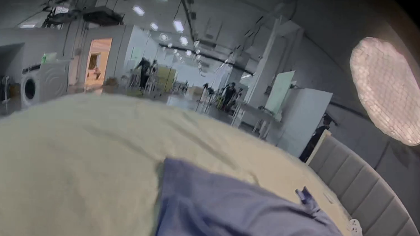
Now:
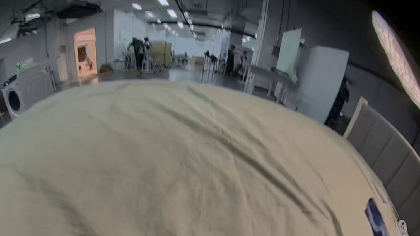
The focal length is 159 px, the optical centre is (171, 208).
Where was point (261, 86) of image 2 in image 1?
[248, 123]
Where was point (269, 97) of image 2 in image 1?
[254, 133]
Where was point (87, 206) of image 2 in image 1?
[139, 141]
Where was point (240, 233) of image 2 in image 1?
[197, 158]
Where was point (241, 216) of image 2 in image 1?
[198, 155]
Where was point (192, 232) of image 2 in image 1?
[179, 153]
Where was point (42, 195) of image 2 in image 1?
[114, 134]
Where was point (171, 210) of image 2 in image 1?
[172, 148]
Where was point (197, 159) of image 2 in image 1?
[183, 140]
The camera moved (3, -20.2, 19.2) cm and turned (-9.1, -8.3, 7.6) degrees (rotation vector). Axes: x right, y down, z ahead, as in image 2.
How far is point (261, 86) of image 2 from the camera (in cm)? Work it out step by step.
Same point in image 1: (248, 123)
Lens distortion: too large to triangulate
Depth ≈ 365.6 cm
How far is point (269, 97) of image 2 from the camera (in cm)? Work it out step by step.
Same point in image 1: (254, 133)
Lens distortion: too large to triangulate
Depth ≈ 300.7 cm
